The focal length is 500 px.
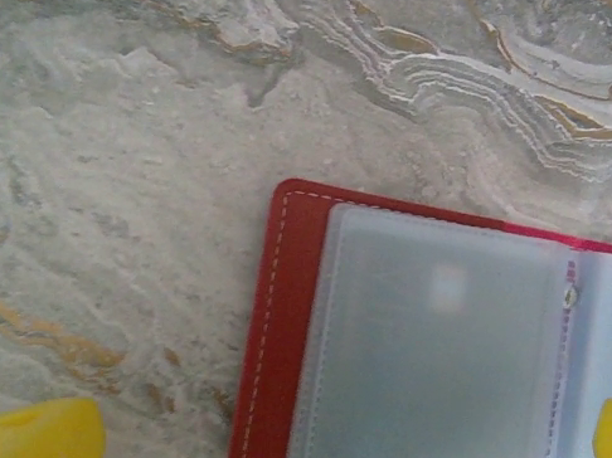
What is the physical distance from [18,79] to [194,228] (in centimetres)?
5.0

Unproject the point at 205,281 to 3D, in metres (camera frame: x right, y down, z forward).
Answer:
(-0.023, 0.012, 0.117)

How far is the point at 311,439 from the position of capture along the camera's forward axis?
0.386ft

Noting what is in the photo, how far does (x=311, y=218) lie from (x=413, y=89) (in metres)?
0.04

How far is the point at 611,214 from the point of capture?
132 millimetres

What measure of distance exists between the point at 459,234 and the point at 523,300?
0.03m

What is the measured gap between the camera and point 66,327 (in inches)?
4.44

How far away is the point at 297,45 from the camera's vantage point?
0.403 feet

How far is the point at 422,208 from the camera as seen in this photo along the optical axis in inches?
4.90

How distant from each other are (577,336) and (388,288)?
0.06 metres

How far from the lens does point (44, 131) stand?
11.5 centimetres

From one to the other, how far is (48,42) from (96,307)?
6.1 cm

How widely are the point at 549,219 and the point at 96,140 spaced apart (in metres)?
0.12

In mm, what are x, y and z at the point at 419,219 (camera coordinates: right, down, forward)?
(29, -2, 123)

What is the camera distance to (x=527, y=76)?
0.13 m

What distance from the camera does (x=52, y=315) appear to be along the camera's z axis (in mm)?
113

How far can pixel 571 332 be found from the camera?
0.420ft

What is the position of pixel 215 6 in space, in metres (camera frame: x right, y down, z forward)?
(-0.021, -0.053, 0.121)
